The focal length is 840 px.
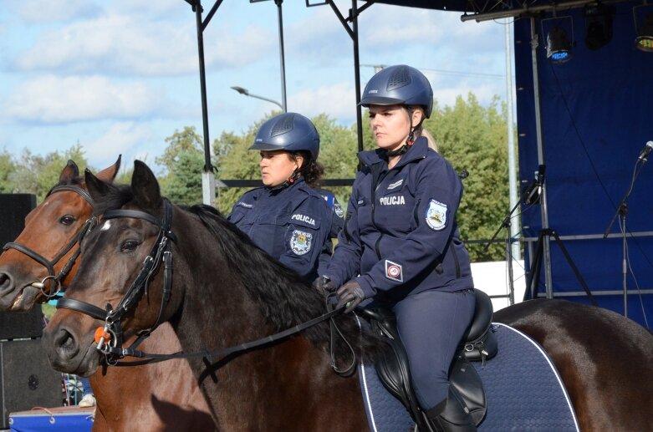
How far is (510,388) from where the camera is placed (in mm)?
4098

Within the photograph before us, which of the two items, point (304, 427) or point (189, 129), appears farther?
point (189, 129)

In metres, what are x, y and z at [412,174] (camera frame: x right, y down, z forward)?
(0.40, -0.19, 3.89)

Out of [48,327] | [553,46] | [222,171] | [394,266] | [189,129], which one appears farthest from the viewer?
[189,129]

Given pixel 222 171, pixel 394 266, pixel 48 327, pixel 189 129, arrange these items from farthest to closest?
pixel 189 129
pixel 222 171
pixel 394 266
pixel 48 327

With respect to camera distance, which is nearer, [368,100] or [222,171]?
[368,100]

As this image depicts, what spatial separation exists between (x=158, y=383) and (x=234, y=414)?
1.41 m

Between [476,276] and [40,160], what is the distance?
1519 inches

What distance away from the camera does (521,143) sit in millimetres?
10672

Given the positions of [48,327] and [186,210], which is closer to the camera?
[48,327]

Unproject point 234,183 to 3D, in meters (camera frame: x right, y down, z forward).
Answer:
(-1.01, -0.36, 9.16)

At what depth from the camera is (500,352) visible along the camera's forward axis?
4234 mm

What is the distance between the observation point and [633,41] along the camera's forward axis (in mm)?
10055

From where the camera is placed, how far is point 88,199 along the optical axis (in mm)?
5453

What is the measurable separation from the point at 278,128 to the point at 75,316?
2.65 m

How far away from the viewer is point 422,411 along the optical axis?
3.76m

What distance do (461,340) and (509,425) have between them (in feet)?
1.64

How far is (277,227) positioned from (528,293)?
4919mm

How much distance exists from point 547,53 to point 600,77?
0.83m

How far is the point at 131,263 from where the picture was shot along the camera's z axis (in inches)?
129

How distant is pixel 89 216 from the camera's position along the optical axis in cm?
543

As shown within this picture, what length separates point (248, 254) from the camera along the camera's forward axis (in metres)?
3.75

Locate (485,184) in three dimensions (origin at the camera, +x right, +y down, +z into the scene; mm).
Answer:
(6320, -1264, 33344)
